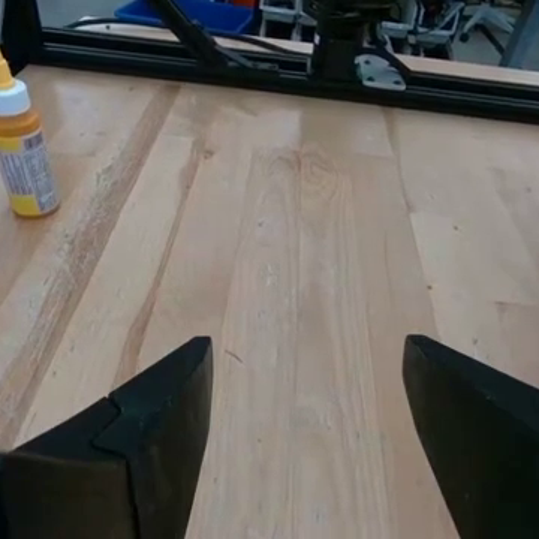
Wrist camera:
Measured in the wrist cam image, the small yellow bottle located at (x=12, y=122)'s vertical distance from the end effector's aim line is 3.8 cm up.
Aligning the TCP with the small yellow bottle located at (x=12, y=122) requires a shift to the left.
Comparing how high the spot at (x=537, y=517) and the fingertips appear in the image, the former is lower.
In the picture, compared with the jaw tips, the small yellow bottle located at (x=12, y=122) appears higher.
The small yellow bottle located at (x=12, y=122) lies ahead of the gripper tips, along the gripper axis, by 23.3 cm.
